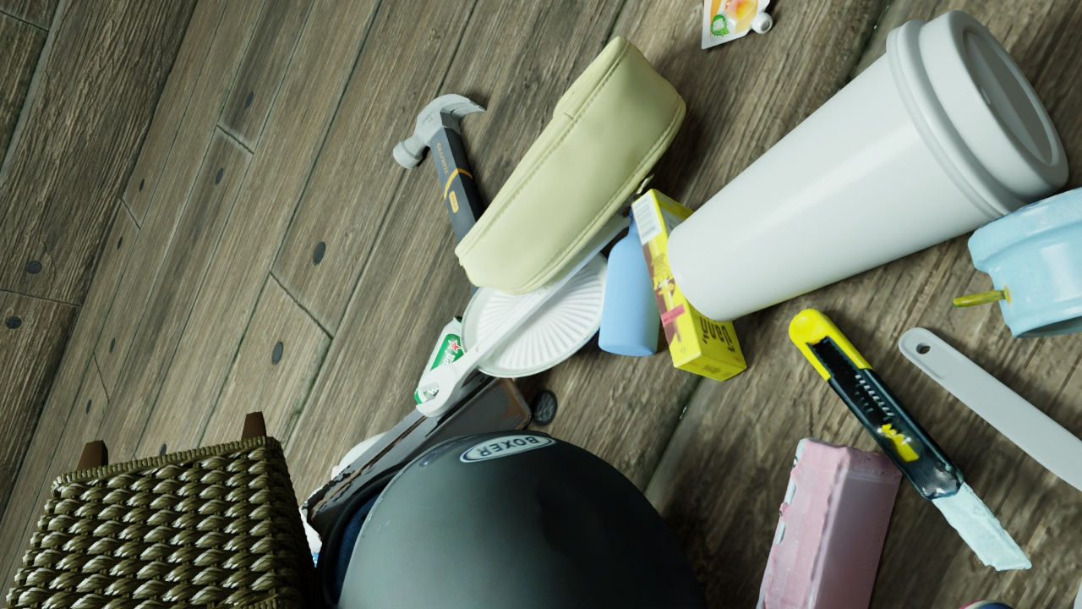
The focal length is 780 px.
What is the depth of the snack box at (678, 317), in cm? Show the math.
Edge pixels: (651, 189), (715, 380)
Actual size: about 15.5 cm
Apparent size = sqrt((715 - 651)^2 + (380 - 189)^2) = 201 px
Distance = focal length * actual size / apparent size = 780 * 15.5 / 201 = 60.1 cm
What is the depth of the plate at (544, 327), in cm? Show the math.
Edge pixels: (461, 342), (603, 300)
Actual size: about 13.6 cm
Apparent size = sqrt((603 - 461)^2 + (342 - 300)^2) = 148 px
Distance = focal length * actual size / apparent size = 780 * 13.6 / 148 = 71.7 cm
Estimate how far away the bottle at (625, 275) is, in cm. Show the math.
Edge pixels: (632, 211), (614, 354)
Actual size: about 12.0 cm
Apparent size = sqrt((632 - 614)^2 + (354 - 211)^2) = 144 px
Distance = focal length * actual size / apparent size = 780 * 12.0 / 144 = 65.0 cm
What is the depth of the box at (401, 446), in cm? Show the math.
Edge pixels: (302, 517), (517, 388)
Actual size: about 22.7 cm
Apparent size = sqrt((517 - 302)^2 + (517 - 388)^2) = 251 px
Distance = focal length * actual size / apparent size = 780 * 22.7 / 251 = 70.5 cm
